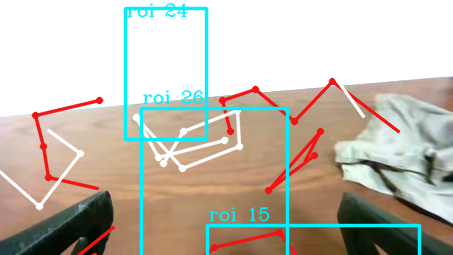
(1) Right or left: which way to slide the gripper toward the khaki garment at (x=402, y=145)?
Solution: Right.
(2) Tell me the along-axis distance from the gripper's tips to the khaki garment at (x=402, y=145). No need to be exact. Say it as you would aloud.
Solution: Eighteen centimetres.
